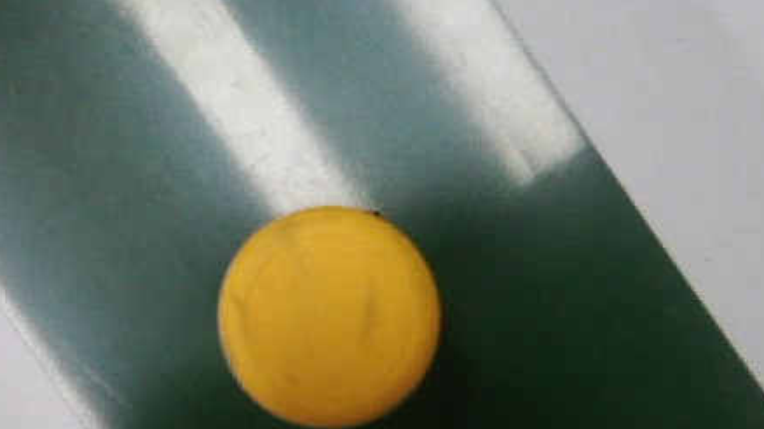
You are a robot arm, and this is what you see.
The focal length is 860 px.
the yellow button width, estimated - 3.5 cm.
